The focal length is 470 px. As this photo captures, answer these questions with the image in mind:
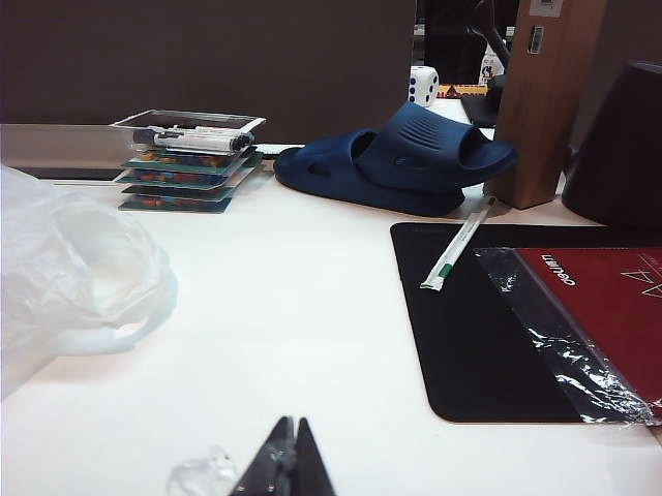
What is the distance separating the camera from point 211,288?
0.42m

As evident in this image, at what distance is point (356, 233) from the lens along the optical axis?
53.0 cm

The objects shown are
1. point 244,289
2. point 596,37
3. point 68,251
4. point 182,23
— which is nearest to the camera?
point 68,251

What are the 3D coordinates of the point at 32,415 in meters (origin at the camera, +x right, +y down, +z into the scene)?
(-0.191, 0.106, 0.295)

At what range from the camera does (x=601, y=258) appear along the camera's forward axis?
18.54 inches

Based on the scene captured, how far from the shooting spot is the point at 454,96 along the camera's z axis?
1.21m

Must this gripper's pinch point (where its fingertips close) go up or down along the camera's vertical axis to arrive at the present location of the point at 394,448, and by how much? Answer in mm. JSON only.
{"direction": "down", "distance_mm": 82}

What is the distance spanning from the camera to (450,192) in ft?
1.84

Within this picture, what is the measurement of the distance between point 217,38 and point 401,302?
499 millimetres

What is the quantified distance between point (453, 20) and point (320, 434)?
290.4cm

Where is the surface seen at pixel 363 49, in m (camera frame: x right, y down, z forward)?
(0.039, -0.288, 0.688)

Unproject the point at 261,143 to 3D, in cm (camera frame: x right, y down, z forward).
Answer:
(-12.2, -16.7, 75.9)

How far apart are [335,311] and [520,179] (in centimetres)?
33.0

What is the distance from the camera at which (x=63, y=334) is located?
0.34 m

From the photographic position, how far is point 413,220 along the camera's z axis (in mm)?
561

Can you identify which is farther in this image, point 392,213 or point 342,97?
point 342,97

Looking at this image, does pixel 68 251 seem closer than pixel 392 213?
Yes

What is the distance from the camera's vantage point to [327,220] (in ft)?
1.83

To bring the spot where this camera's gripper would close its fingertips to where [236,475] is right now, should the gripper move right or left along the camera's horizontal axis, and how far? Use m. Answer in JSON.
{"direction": "left", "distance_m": 0.047}

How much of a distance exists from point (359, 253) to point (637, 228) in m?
0.33

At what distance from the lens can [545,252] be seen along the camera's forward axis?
482 mm

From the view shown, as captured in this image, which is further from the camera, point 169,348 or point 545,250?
point 545,250

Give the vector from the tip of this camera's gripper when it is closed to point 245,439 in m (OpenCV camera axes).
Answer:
(-0.046, 0.078, 0.186)

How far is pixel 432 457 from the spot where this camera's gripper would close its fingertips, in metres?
0.21

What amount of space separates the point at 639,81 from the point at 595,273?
0.23 m

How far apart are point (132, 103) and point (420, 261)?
21.02 inches

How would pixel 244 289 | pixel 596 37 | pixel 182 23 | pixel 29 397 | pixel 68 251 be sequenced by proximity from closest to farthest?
pixel 29 397
pixel 68 251
pixel 244 289
pixel 596 37
pixel 182 23
